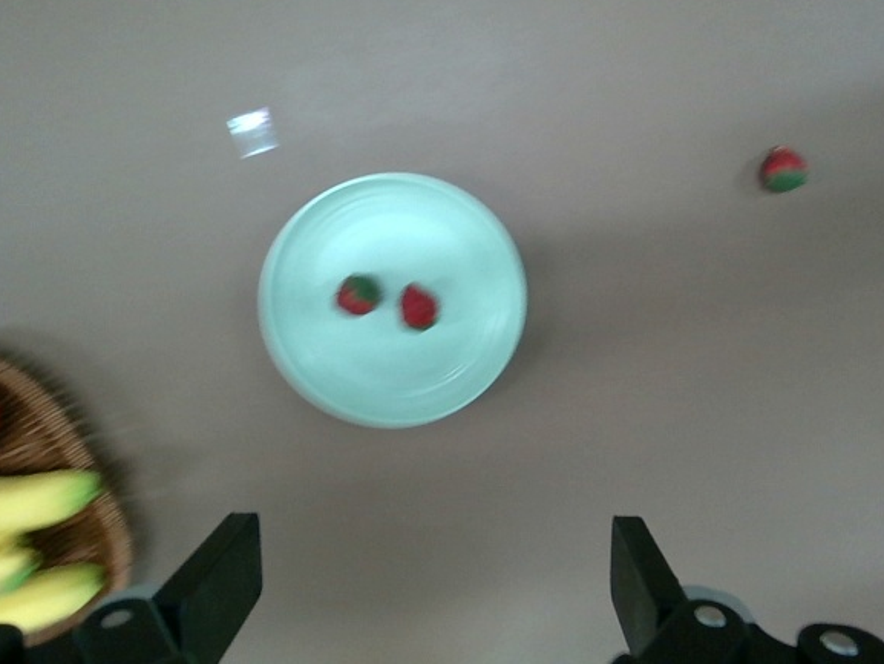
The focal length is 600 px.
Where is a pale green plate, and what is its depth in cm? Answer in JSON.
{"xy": [454, 235], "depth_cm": 46.4}
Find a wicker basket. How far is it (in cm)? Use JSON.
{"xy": [49, 413], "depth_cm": 43.6}
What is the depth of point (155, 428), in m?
0.482
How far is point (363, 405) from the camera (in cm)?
47.7
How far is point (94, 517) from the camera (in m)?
0.469
